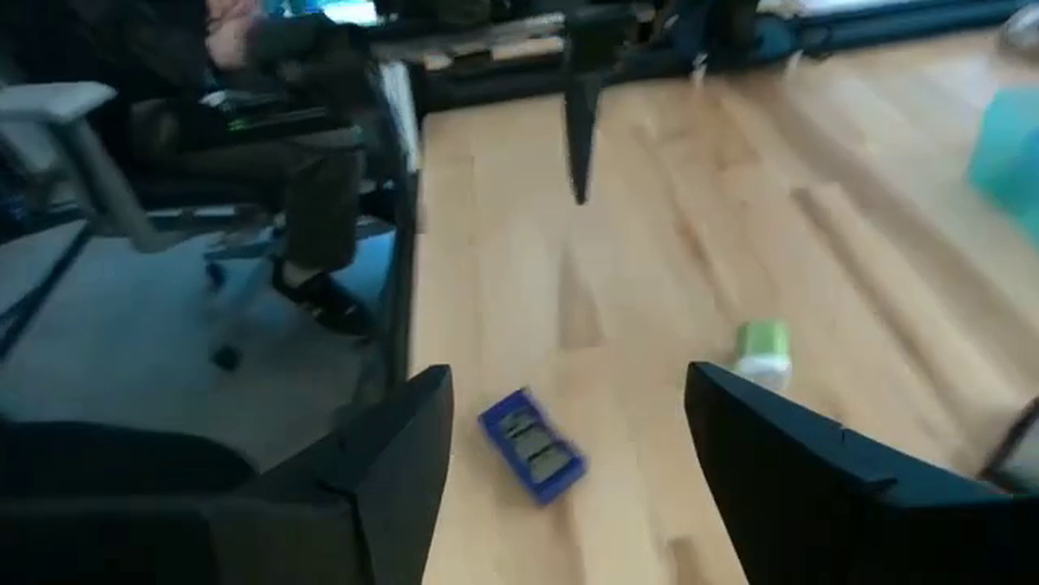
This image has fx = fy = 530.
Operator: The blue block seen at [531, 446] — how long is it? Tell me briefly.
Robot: About 6.5 centimeters.
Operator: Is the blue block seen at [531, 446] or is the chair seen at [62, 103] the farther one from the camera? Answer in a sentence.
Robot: It would be the chair.
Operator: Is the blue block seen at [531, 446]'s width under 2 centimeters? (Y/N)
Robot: N
